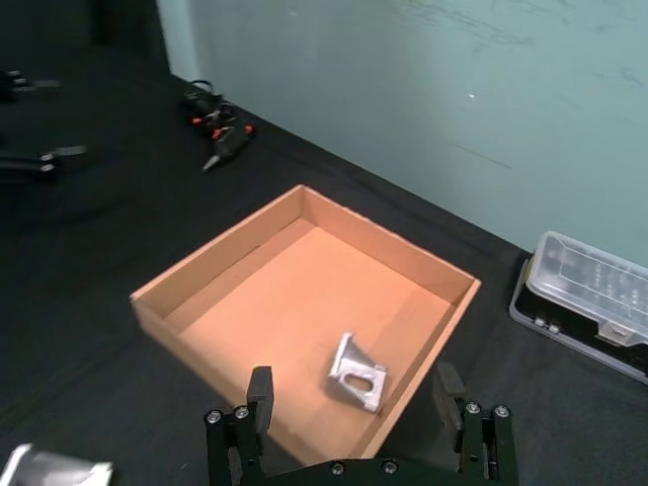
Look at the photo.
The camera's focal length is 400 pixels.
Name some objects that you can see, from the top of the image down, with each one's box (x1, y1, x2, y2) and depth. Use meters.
shallow cardboard box: [132, 186, 480, 465]; 0.360 m
clear plastic case: [525, 232, 648, 346]; 0.342 m
silver metal bracket: [329, 332, 387, 413]; 0.292 m

